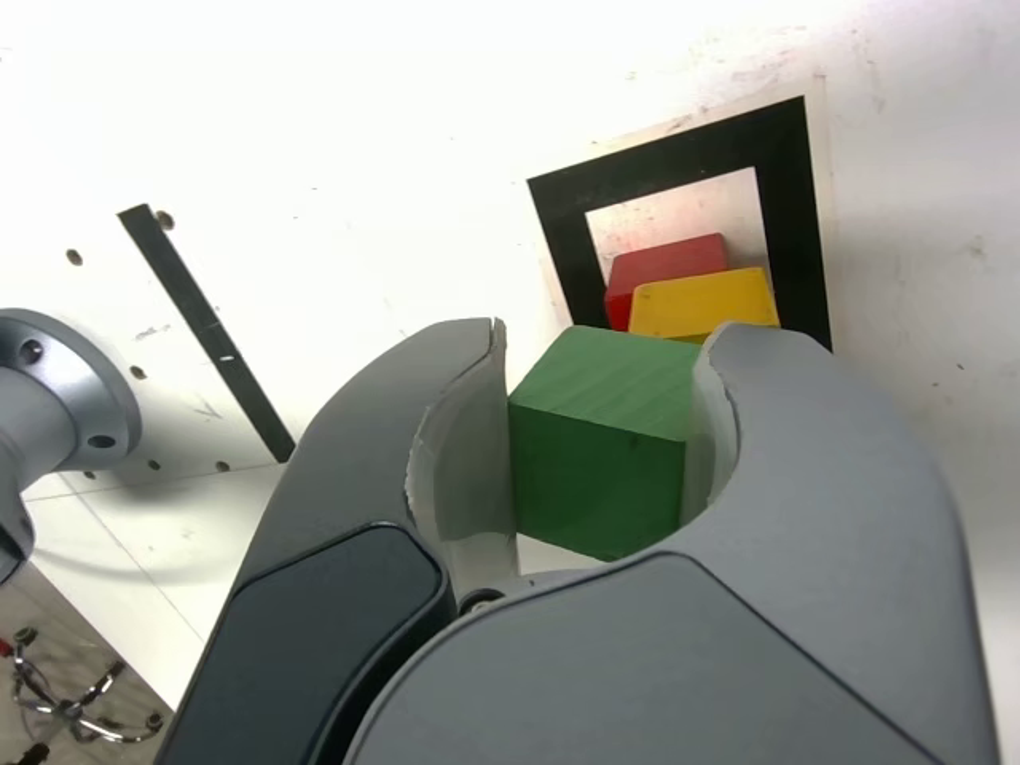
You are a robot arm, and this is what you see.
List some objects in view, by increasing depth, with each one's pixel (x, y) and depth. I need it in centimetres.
1. yellow block: [689, 309]; 18.0 cm
2. red block: [706, 254]; 21.9 cm

